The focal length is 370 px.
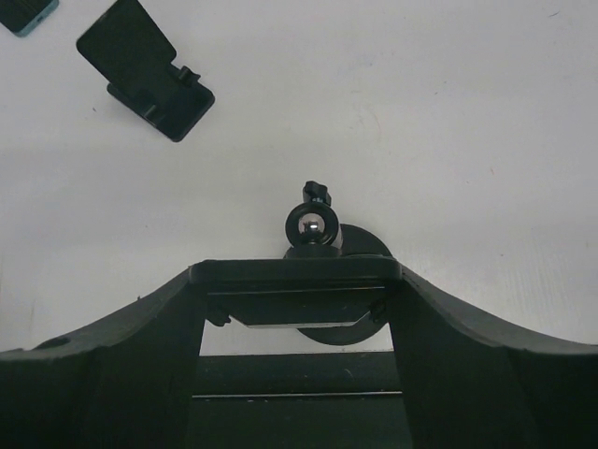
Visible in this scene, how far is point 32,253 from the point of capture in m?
0.382

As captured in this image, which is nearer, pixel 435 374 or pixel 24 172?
pixel 435 374

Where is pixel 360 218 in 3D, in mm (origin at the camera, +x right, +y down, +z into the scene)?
(60, -11, 362)

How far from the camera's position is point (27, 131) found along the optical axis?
0.416 meters

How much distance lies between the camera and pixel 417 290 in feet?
0.358

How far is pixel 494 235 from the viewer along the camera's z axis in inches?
13.69

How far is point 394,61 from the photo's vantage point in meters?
0.400

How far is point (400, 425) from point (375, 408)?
25mm

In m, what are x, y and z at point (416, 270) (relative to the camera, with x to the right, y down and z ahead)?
(0.110, 0.039, 0.346)

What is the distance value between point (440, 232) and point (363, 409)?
178 millimetres

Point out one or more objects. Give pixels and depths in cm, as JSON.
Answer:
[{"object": "round mount", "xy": [313, 227], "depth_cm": 18.0}, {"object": "black bar", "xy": [243, 279], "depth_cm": 11.1}]

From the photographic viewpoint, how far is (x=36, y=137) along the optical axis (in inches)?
16.29

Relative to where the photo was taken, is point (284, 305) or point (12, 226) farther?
point (12, 226)

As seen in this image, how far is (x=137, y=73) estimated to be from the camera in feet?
1.117

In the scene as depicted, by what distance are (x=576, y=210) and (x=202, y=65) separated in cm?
42.1

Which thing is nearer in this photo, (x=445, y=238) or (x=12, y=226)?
(x=445, y=238)

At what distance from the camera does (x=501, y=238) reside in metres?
0.347
